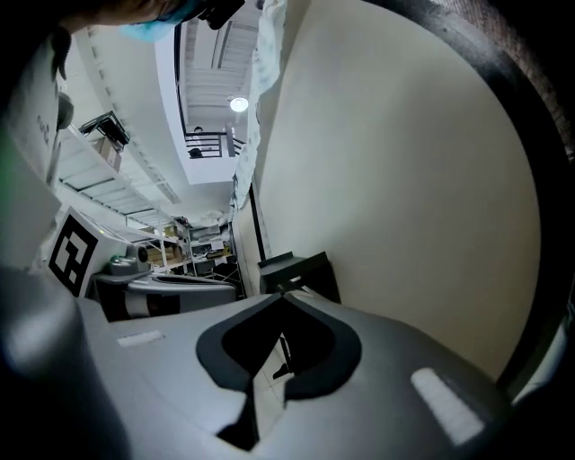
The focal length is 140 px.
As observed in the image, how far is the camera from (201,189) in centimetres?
249.7

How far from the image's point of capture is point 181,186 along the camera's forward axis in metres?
2.258

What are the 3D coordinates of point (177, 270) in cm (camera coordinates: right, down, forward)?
(-204.2, 83.3, 211.2)

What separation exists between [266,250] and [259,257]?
0.086 m

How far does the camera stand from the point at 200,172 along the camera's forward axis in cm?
230.1

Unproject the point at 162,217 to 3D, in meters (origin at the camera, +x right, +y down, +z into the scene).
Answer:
(-1.962, -0.143, 1.727)

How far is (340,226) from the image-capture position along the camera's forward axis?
16.6cm

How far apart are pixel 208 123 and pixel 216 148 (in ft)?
4.150

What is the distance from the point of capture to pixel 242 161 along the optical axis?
0.931 m

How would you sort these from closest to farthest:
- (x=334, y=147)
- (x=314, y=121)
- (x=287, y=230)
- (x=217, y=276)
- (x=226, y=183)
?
(x=334, y=147)
(x=314, y=121)
(x=287, y=230)
(x=217, y=276)
(x=226, y=183)

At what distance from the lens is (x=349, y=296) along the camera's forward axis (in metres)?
0.170

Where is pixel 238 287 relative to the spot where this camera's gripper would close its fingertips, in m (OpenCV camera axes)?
(-0.829, 1.035, 2.127)

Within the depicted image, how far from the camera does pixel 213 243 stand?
3.043m

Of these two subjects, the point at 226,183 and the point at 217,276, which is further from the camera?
the point at 226,183

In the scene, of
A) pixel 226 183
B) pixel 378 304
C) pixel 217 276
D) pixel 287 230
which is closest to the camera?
pixel 378 304

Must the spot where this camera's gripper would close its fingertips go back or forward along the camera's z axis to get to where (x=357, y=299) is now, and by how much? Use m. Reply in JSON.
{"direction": "forward", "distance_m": 0.048}

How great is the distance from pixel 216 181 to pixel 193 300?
2.788m

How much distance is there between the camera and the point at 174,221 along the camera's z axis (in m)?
2.154

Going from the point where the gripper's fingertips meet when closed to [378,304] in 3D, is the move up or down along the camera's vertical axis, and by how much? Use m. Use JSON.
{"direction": "down", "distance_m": 0.032}

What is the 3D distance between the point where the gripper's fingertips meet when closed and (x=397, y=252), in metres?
0.108

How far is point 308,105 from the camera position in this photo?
16.2cm

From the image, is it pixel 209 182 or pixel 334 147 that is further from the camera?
pixel 209 182

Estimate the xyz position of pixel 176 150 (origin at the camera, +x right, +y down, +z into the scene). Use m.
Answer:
(-1.477, -1.036, 1.408)

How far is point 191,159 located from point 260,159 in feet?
8.840

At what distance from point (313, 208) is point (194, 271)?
138.46 inches

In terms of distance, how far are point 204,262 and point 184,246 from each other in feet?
2.034
